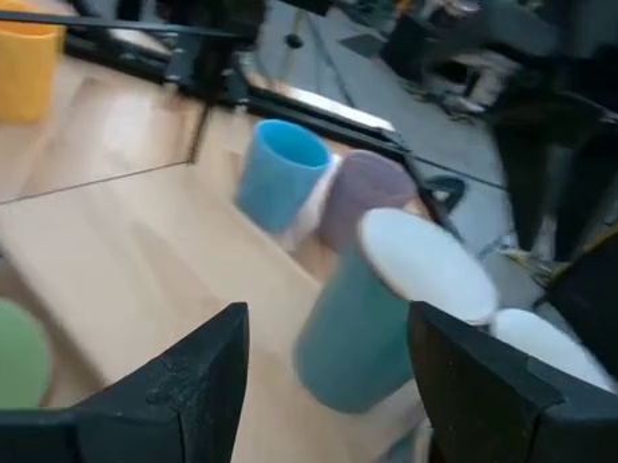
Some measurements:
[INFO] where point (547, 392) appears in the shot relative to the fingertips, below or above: below
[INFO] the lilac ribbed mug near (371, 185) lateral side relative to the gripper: right
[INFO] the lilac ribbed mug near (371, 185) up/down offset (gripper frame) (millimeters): down 55
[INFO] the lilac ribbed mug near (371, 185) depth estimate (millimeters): 499
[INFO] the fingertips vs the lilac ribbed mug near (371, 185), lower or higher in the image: lower
